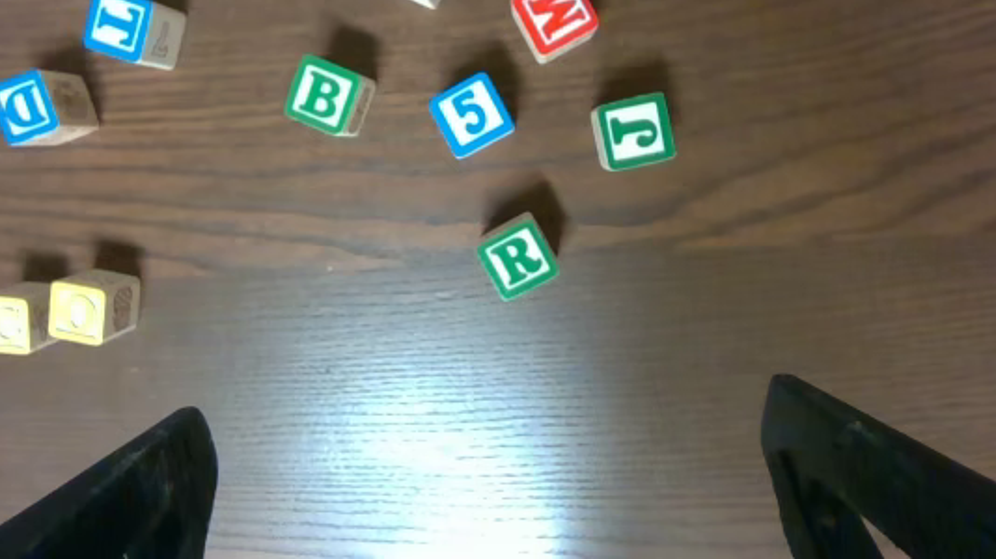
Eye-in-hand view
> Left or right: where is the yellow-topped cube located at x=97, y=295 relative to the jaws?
left
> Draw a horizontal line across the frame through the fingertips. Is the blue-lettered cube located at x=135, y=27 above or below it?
above
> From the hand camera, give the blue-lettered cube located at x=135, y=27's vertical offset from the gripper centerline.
0.037 metres up
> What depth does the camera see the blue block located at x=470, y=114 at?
0.276 metres
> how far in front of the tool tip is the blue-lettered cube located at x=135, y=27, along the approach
0.224 metres
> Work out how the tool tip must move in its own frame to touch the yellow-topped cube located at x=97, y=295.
0.189 metres left, 0.090 metres down, 0.189 metres forward
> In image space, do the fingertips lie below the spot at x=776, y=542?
no
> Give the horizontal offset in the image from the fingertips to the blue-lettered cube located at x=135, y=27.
0.159 metres left
